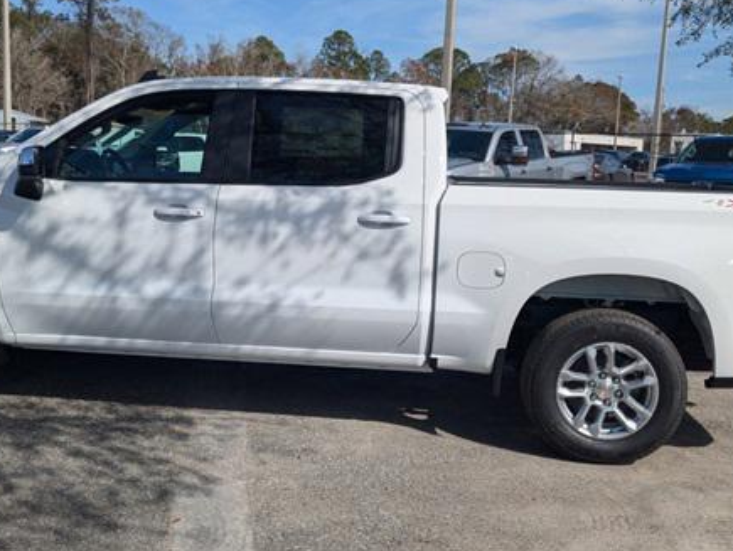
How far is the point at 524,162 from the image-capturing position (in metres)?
13.9

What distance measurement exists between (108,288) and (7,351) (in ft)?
3.21

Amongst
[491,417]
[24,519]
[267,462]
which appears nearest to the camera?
[24,519]

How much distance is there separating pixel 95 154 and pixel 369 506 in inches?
97.6

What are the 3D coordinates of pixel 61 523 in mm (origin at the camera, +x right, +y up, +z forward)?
(-1313, -1068, 3681)

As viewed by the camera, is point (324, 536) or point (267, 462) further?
point (267, 462)

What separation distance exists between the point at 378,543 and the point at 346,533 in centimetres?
16

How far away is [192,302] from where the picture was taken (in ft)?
15.6

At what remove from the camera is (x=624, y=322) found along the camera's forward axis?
4700 millimetres

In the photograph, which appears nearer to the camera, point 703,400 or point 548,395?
point 548,395

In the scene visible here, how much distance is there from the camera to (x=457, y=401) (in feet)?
19.0

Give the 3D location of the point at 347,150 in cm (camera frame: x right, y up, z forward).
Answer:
(-10, 69, 480)

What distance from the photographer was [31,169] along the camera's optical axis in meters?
4.70

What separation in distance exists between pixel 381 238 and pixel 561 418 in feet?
4.44

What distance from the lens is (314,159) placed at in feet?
15.8

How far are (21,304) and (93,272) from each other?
480 mm

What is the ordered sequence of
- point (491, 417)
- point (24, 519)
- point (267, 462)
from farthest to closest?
1. point (491, 417)
2. point (267, 462)
3. point (24, 519)

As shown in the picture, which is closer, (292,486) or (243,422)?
(292,486)

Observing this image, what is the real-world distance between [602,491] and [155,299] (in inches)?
100

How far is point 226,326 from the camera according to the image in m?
4.79

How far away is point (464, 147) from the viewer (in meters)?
14.7

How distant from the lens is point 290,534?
3763mm

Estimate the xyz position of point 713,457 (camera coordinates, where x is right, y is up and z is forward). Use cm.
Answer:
(193, -102, 505)
